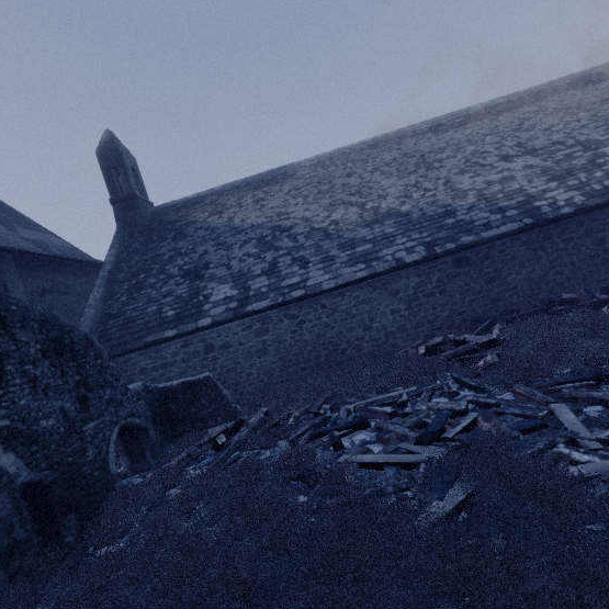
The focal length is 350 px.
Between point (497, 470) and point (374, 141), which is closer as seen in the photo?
point (497, 470)

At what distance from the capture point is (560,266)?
11150 mm

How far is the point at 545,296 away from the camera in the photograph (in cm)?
1116

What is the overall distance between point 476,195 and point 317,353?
7755 mm

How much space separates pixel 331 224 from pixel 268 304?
14.0 ft

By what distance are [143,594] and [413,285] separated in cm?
981

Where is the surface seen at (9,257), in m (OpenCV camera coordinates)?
(-9.98, -1.58, 11.69)

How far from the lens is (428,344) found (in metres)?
9.80

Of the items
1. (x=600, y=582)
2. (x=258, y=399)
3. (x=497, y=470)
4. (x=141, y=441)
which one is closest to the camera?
(x=600, y=582)

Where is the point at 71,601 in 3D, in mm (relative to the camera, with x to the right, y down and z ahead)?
(-2508, 3204, 3553)

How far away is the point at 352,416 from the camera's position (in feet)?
24.2

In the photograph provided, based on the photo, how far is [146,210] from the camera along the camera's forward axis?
16934mm

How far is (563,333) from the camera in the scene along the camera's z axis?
8.11 metres

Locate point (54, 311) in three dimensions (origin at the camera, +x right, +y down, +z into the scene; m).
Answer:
(-9.78, 0.27, 13.46)

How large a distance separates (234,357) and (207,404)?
2654mm

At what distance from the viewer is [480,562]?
2.66m

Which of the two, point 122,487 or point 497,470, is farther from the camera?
point 122,487

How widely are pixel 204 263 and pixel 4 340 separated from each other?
8.30 meters

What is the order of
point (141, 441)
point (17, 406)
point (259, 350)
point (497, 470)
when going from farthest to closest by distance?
point (259, 350)
point (141, 441)
point (17, 406)
point (497, 470)

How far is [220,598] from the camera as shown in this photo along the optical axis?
319 cm

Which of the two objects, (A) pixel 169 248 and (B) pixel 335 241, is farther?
(A) pixel 169 248

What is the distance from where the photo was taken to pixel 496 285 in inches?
438

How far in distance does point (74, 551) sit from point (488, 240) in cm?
1209
